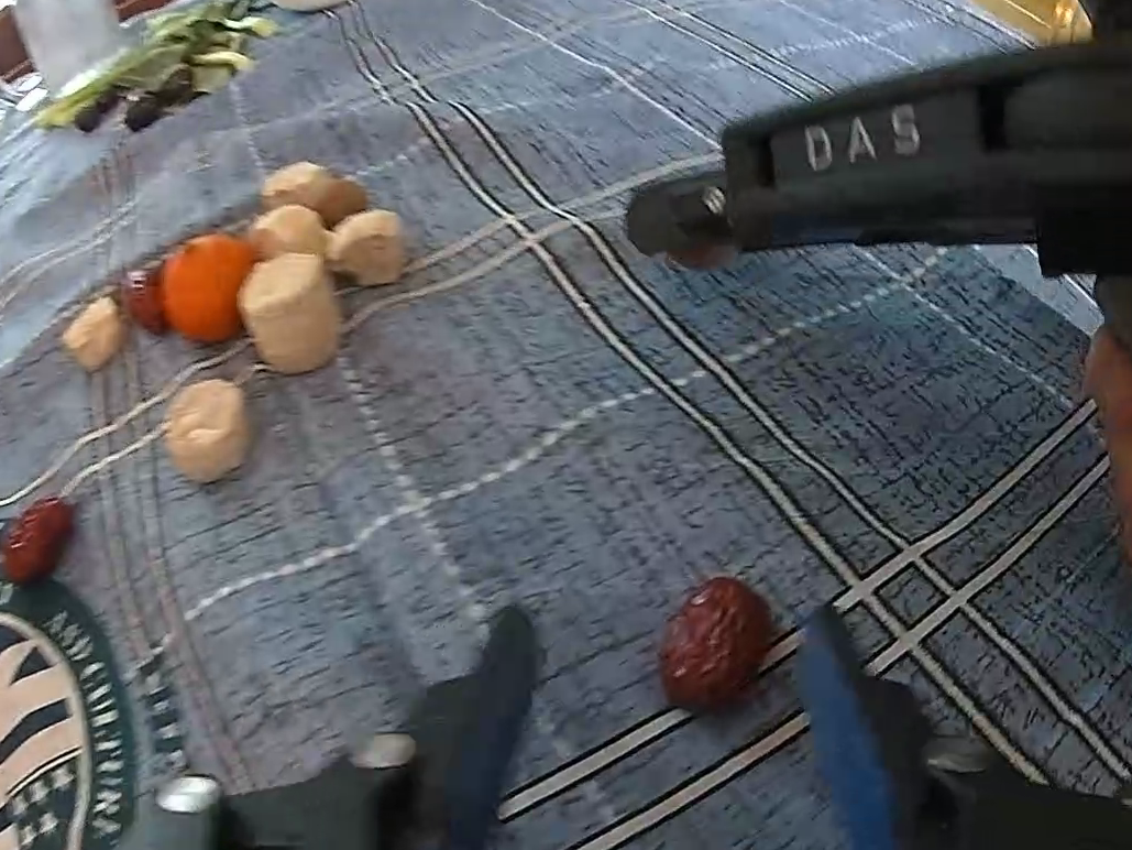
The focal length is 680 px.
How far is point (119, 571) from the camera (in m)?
0.135
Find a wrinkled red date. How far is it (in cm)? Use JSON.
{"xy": [714, 640], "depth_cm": 12.3}
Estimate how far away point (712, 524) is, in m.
0.149
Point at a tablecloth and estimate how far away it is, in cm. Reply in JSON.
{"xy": [562, 413], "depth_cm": 16.6}
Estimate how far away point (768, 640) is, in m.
0.129
